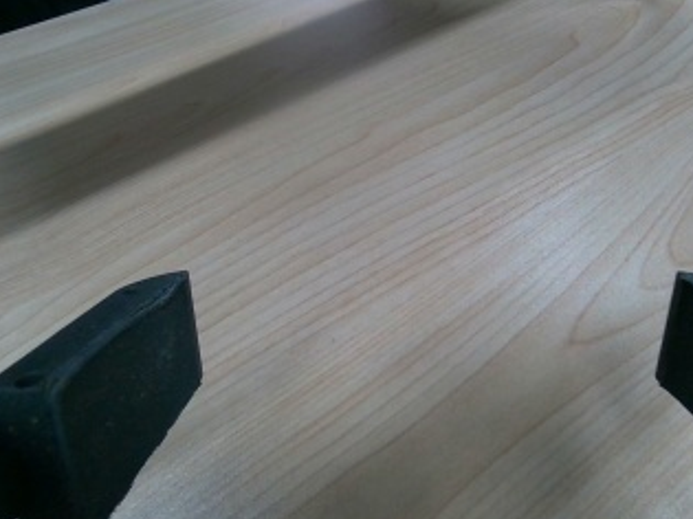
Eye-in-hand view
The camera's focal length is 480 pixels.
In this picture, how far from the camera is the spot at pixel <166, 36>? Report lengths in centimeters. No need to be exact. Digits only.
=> 36
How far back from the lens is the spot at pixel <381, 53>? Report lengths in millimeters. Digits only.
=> 290
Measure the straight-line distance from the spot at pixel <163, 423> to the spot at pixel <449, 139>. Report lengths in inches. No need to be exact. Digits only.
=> 7
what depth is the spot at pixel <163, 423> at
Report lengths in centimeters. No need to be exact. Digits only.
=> 9
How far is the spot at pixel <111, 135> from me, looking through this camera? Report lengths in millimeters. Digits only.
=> 272
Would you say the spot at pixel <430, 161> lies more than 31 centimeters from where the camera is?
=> no
